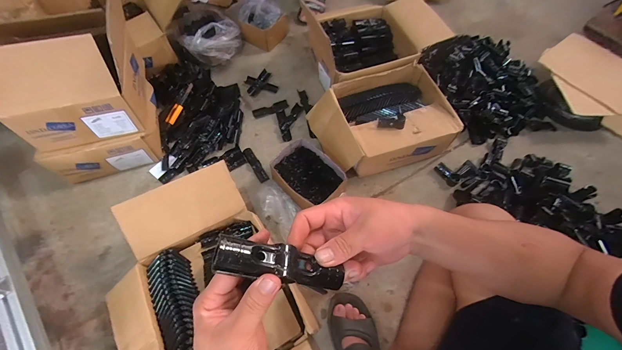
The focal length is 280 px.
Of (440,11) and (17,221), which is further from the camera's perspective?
(440,11)

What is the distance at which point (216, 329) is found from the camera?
25.6 cm

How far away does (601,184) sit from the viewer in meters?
0.948

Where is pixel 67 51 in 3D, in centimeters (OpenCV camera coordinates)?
(-55.5, -28.2, 64.8)

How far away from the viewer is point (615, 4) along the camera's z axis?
55.71 inches

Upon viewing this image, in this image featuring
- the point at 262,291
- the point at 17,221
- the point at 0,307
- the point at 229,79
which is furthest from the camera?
the point at 229,79

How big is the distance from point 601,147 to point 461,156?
51.3 centimetres

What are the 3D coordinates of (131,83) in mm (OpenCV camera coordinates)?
(-494, -253, 784)

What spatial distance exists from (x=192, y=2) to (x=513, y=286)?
5.027ft

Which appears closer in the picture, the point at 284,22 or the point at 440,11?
the point at 284,22

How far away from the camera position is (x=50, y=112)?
69.0 centimetres

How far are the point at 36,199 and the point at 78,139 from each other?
0.897ft

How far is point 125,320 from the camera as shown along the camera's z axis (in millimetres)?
618

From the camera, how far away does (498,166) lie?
0.901 m

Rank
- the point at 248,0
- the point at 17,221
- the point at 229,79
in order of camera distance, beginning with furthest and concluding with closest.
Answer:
the point at 248,0, the point at 229,79, the point at 17,221

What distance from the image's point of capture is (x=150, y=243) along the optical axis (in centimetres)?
64.1

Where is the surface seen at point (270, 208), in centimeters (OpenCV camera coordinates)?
(-11.3, 9.2, 78.2)

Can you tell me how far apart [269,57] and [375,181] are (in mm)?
668

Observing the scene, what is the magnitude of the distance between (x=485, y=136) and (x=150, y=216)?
3.357ft

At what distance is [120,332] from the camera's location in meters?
0.621

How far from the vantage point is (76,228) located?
80.1cm

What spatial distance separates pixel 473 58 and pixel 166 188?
109.0 cm

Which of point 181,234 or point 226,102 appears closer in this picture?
point 181,234
